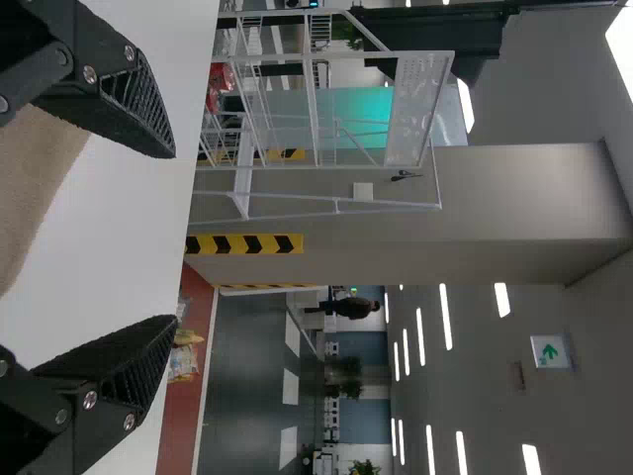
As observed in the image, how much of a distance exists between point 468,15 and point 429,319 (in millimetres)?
6419

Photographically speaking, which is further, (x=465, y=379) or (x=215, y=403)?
(x=465, y=379)

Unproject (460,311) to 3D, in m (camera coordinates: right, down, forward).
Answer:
(2.038, 1.116, 5.689)

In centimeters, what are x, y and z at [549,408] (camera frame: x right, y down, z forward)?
(188.9, 143.6, 319.3)

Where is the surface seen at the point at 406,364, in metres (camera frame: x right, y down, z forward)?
(1.988, 3.039, 9.103)

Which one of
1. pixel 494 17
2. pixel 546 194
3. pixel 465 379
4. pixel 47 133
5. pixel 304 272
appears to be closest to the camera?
pixel 47 133

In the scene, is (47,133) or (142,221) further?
(142,221)

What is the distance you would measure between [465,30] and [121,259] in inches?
83.80

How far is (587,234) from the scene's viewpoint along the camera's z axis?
7.161 ft

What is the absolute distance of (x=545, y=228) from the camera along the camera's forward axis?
2218 millimetres

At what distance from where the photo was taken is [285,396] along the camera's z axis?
6.531 metres

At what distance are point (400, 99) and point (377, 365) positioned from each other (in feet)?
30.112

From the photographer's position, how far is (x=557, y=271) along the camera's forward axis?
2625 mm

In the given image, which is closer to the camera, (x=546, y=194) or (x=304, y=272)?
(x=546, y=194)

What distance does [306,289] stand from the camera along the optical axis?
3094mm

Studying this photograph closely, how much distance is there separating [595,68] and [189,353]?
307.0cm

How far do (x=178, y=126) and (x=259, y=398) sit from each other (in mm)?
4668

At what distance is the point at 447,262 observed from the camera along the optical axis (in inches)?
99.11

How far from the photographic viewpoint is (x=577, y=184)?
231.4 cm

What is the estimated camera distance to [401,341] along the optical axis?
915.3cm

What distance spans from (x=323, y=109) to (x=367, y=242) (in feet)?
3.527

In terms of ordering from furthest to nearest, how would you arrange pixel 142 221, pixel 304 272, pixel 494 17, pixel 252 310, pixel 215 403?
pixel 252 310
pixel 215 403
pixel 304 272
pixel 494 17
pixel 142 221

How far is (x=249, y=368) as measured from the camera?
433.0 cm
